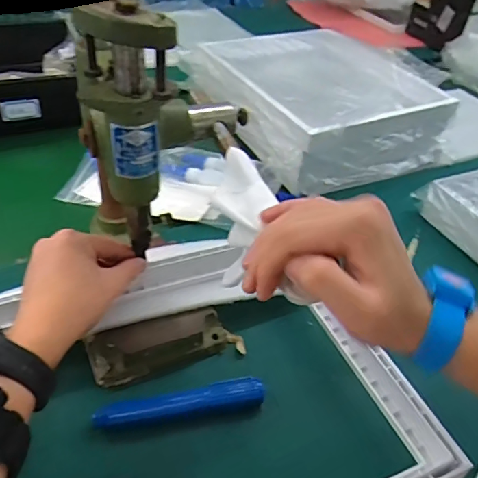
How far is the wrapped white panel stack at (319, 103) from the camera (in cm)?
75.2
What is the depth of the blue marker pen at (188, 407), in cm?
42.5
